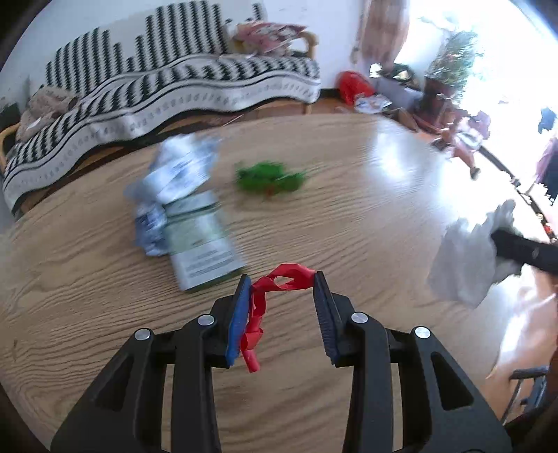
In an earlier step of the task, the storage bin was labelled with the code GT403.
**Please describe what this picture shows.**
The picture shows a dark gripper over a wooden table that holds a twisted red item, a green item and crumpled pale packaging, with a striped sofa in the background.

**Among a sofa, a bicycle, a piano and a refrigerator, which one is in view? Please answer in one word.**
Sofa

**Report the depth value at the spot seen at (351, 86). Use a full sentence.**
The depth of the spot seen at (351, 86) is 169.6 centimetres.

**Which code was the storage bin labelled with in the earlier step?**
The storage bin was labelled with the code GT403.

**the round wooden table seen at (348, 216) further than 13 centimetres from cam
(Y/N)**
Y.

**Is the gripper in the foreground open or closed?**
The gripper is open.

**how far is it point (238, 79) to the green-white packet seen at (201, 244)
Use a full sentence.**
The actual distance between point (238, 79) and the green-white packet seen at (201, 244) is close to 78.6 centimetres.

